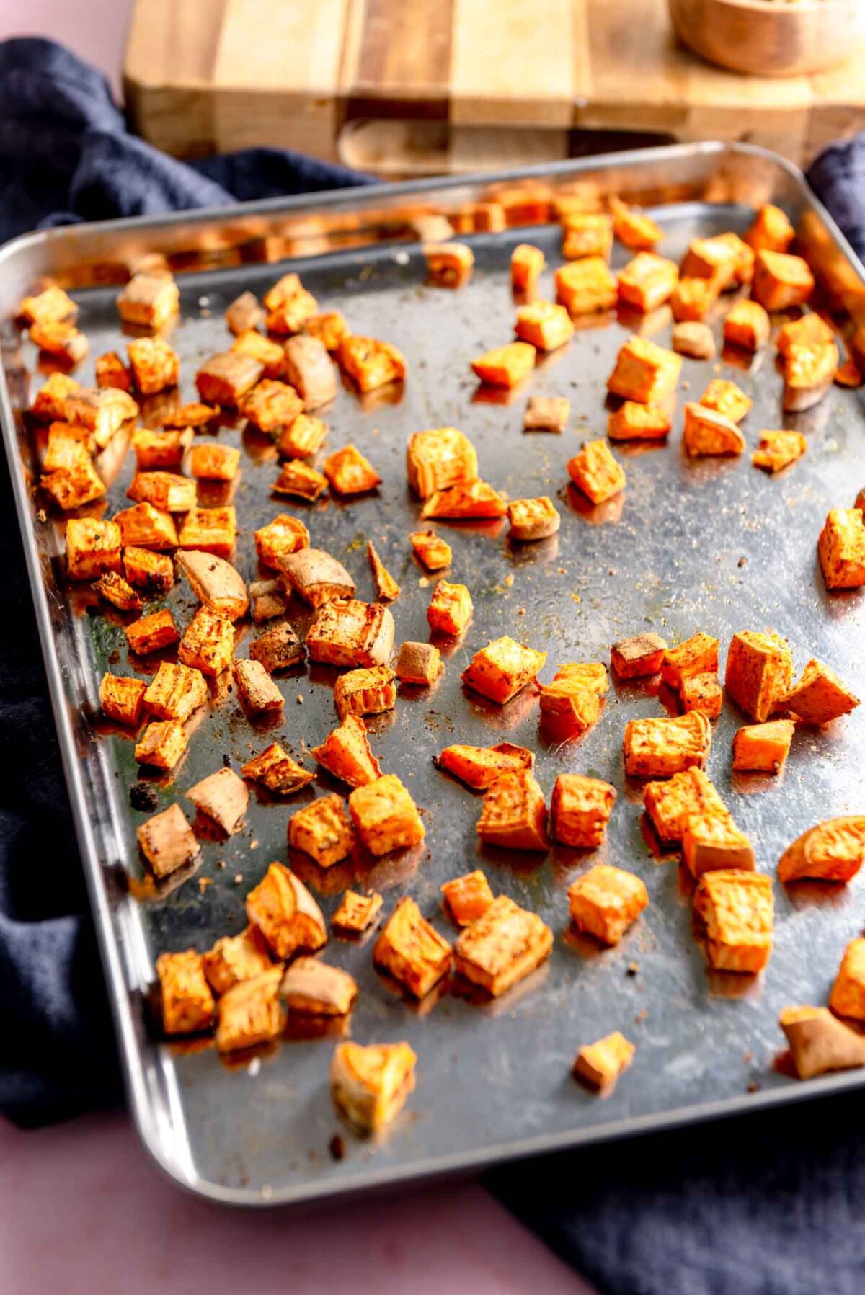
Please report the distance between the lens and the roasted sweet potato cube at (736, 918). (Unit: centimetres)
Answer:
58.7
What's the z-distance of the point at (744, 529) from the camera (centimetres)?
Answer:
71.9
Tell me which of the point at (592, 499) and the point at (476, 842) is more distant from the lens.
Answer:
point at (592, 499)
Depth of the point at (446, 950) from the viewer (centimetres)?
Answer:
58.6
